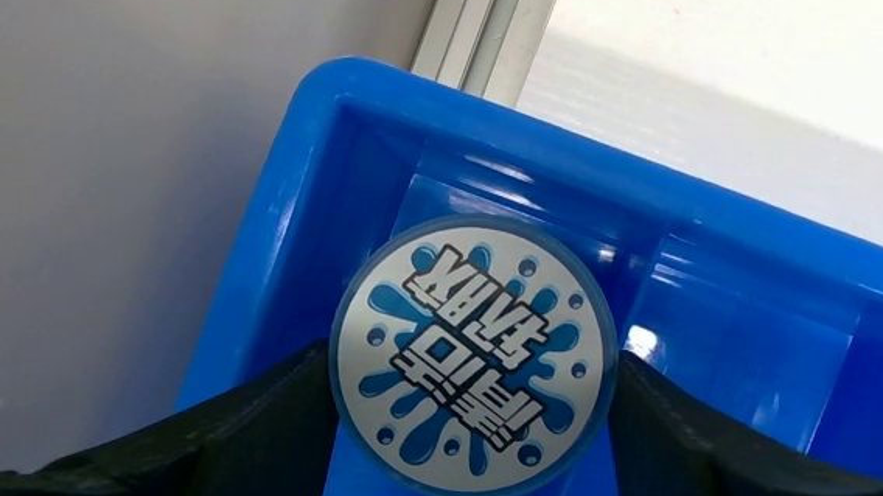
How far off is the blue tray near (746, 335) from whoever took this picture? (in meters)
About 0.208 m

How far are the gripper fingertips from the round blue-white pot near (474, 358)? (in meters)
About 0.023 m

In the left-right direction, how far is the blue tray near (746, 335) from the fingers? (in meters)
0.091 m to the right

